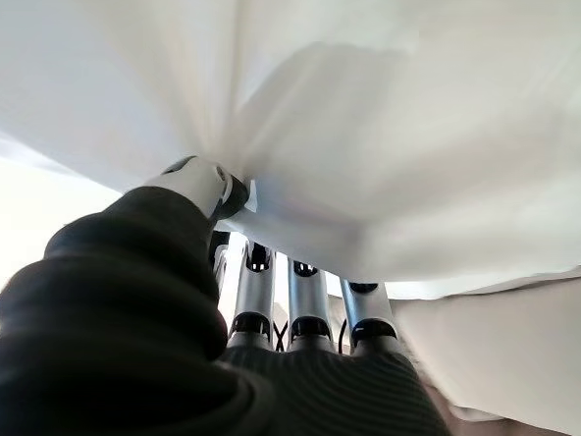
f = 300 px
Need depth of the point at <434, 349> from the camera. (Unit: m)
0.705 m.
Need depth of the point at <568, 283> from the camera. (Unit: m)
0.441 m.
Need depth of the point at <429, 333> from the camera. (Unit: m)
0.702 m.
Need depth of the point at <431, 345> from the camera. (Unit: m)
0.711 m.
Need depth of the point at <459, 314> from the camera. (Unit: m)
0.619 m.
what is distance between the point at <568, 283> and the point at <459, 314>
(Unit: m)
0.207 m.
